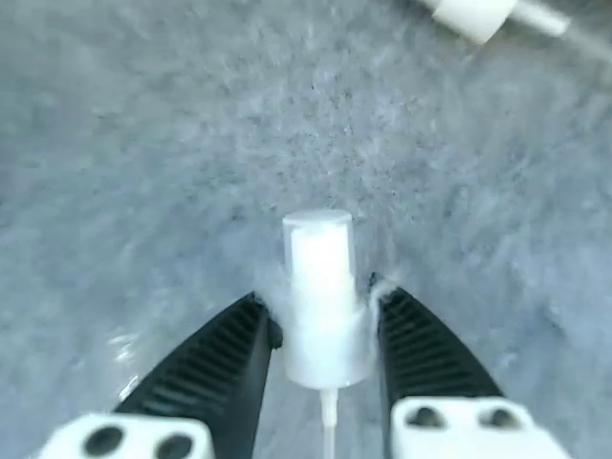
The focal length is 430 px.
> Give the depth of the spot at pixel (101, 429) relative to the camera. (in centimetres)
7.3 centimetres
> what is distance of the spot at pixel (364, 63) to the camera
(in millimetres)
123 millimetres
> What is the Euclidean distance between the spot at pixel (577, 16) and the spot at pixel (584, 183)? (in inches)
1.9 inches
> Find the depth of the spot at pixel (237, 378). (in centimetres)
9.1 centimetres
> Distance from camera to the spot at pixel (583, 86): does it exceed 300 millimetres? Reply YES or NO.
NO
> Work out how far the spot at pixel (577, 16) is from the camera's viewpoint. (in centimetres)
11.5 centimetres
